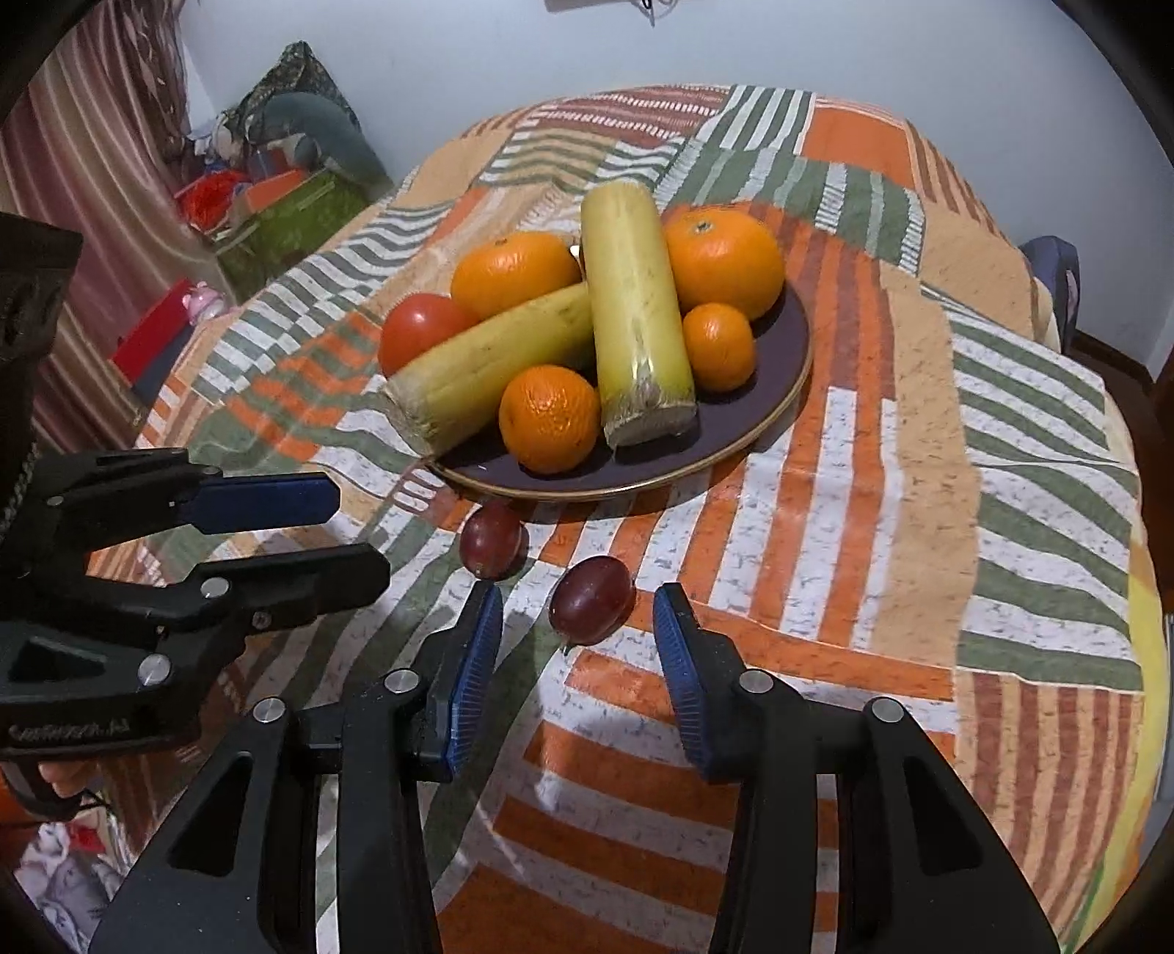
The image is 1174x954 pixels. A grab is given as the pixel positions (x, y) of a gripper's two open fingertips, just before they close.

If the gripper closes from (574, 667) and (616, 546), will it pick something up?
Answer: Yes

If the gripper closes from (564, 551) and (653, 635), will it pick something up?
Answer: Yes

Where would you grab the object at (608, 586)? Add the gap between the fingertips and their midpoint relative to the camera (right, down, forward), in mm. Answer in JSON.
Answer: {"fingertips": [[519, 639], [665, 565]], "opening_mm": 48, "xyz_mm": [6, 34, 130]}

